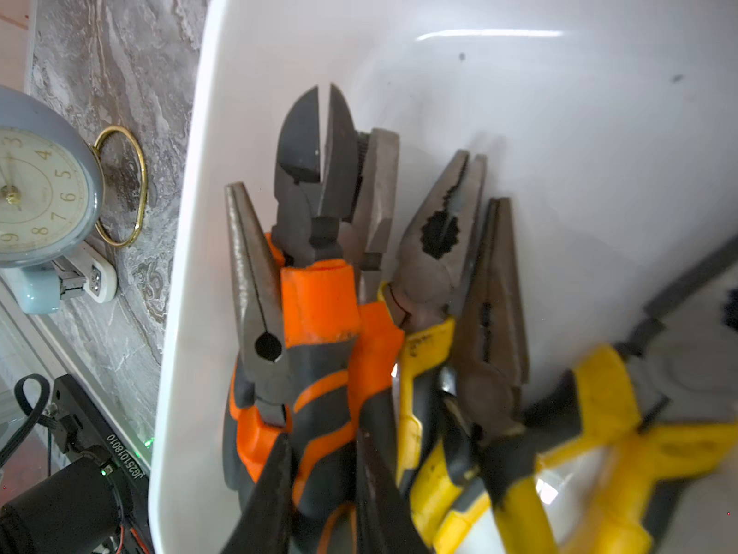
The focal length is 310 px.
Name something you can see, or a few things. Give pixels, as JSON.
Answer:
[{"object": "white storage box", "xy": [187, 287]}]

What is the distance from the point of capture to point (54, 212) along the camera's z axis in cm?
15.0

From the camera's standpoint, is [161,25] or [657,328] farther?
[161,25]

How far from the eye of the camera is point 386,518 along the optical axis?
0.07m

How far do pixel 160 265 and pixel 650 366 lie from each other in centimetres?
23.0

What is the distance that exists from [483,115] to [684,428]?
99 millimetres

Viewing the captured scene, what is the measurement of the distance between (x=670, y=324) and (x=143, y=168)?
0.24 meters

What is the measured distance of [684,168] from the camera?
0.10 metres

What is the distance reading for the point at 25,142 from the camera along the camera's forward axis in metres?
0.13

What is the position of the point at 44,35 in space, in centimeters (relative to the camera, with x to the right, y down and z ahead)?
(-23.5, -16.4, 19.2)

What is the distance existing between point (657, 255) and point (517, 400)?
56 mm

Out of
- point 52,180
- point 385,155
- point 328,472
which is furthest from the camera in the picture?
point 52,180

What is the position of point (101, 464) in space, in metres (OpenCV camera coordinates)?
(-0.202, 0.132, 0.209)

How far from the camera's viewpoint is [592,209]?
0.11 m

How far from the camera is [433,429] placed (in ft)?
0.37

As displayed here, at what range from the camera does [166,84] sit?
0.525 feet

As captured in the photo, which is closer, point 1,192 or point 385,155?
point 385,155

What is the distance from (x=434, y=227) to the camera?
10.7 cm
